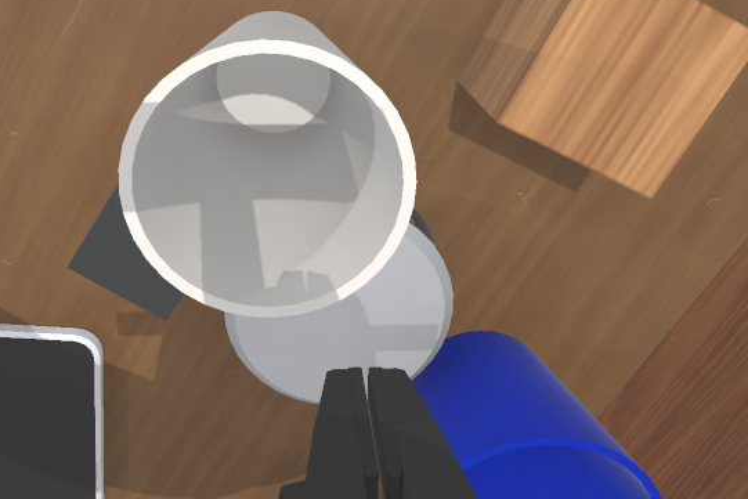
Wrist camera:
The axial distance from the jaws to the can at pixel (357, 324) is 15.6 centimetres.
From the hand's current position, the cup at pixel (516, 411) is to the right.
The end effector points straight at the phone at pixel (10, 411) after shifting 12.7 centimetres left and 14.2 centimetres down.
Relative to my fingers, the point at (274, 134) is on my left.
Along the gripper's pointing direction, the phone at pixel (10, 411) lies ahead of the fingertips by 18.2 centimetres.
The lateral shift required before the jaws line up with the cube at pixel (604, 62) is 8.4 centimetres right.
